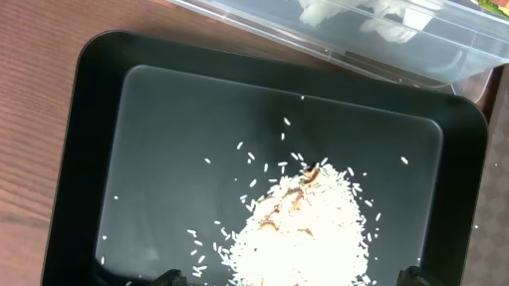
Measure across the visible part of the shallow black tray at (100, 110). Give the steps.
Actual span: about 27.3 cm
Edges: (60, 170), (468, 238)
Apparent span = sqrt((468 - 60)^2 + (238 - 170)^2) = 414 px
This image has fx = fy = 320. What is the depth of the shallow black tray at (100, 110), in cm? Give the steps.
Depth = focal length * actual span / apparent span = 320 * 27.3 / 414 = 21.1 cm
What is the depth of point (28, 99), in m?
0.238
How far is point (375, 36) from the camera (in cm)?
21.3
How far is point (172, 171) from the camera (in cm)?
24.2
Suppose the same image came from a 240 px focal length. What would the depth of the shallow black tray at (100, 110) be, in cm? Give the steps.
Depth = focal length * actual span / apparent span = 240 * 27.3 / 414 = 15.8 cm
